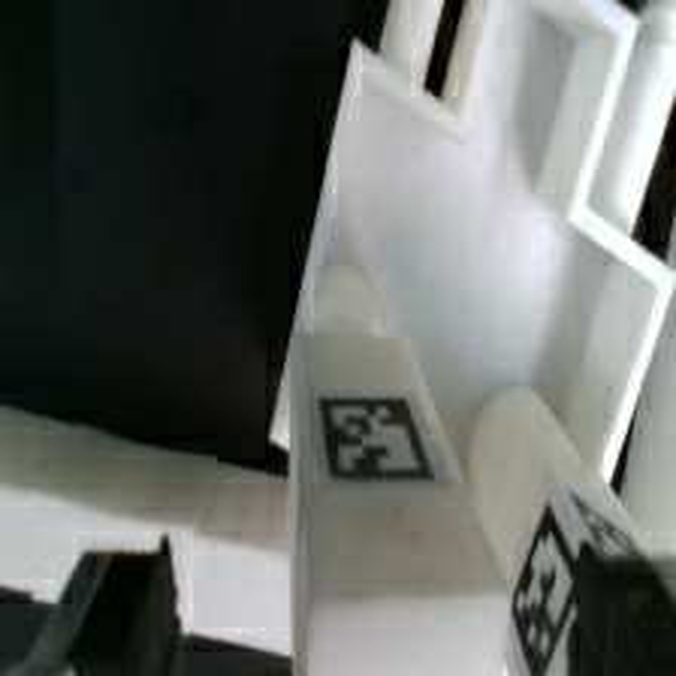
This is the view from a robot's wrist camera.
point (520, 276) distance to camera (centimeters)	16.9
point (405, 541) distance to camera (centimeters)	8.1
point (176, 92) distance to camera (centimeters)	16.0
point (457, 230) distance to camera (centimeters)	16.6
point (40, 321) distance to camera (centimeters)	17.2
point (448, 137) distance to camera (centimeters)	16.1
